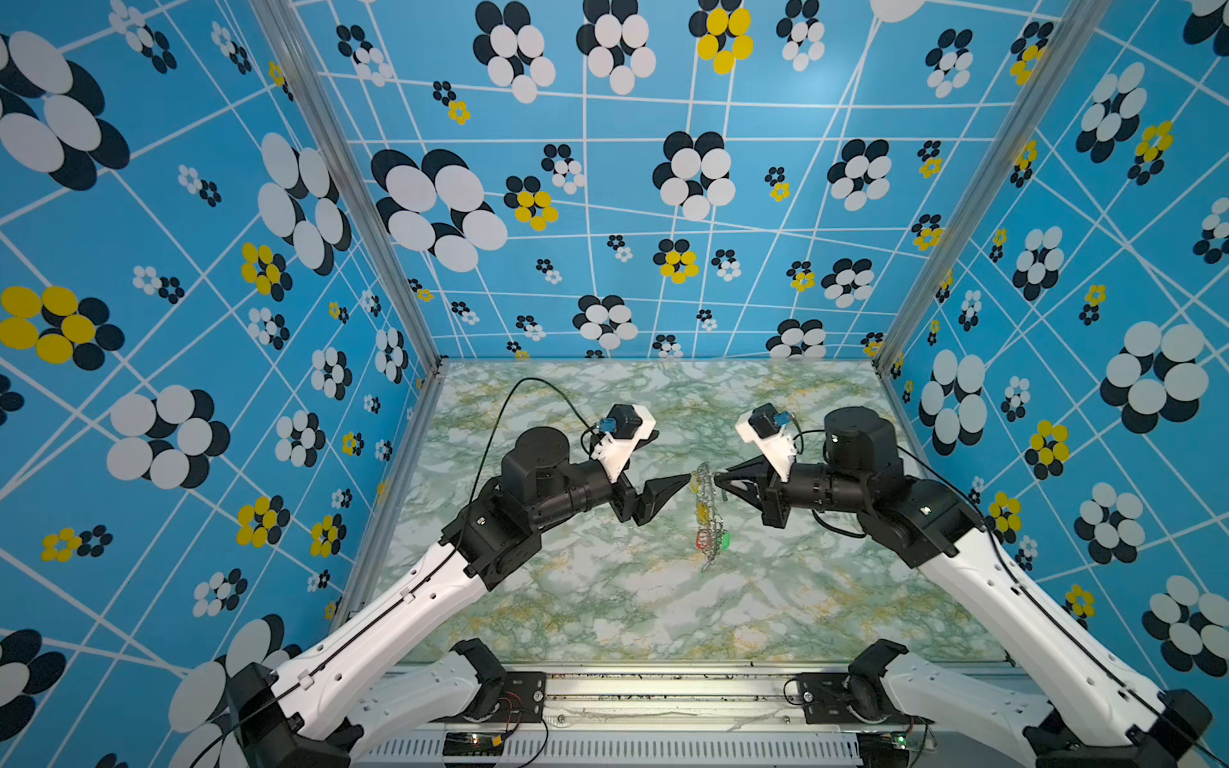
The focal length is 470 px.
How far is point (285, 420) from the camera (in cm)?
74.9
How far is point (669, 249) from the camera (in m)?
1.024
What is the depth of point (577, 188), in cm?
92.3
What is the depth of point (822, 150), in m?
0.865
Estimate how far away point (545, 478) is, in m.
0.485
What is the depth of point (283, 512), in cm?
75.0
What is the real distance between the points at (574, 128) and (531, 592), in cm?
84.1
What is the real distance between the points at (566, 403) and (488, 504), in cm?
14.7
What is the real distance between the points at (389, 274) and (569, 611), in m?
0.795
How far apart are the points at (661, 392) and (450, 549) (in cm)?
76.1
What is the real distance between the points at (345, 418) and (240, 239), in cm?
35.8
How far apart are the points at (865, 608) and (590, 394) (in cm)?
71.7
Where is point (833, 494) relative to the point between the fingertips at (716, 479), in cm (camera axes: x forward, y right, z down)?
-10.9, 11.6, 0.0
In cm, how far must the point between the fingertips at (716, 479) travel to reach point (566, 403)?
27.0
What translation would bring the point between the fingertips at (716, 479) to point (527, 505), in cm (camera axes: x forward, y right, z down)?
-16.6, -23.0, 0.1
